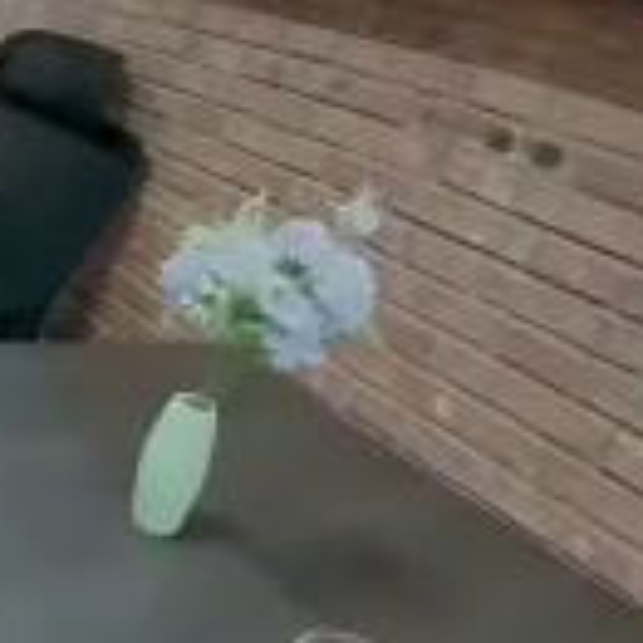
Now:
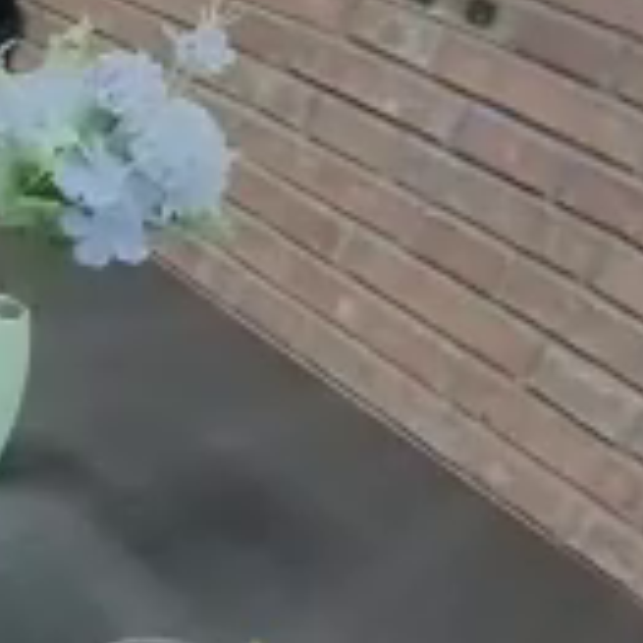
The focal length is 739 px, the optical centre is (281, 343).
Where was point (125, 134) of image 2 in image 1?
[310, 278]
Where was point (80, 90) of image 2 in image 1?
[277, 246]
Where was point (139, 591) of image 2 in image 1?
[302, 631]
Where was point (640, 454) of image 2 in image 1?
out of view
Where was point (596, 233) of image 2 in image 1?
out of view
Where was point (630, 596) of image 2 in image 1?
out of view
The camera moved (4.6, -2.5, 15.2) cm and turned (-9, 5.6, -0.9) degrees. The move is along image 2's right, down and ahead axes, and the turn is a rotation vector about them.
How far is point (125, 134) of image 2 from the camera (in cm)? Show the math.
Same point in image 1: (310, 278)
Lens distortion: small
Without the rotation = (310, 278) rotated by (9, -5.6, 0.9) degrees = (239, 158)
Shift in x = 239 - 125 = 114 px
Pixels from centre = 239 - 281 = -42 px
Depth = (focal length · move right - pixels from centre · move ahead) / shift = (739 · 4.6 - (-42) · 15.2) / 114 = (3399.4 - (-638.4)) / 114 = 4037.8 / 114 = 35.4 cm
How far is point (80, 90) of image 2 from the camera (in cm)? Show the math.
Same point in image 1: (277, 246)
Lens distortion: too large to triangulate
Estimated depth ≈ 34.8 cm
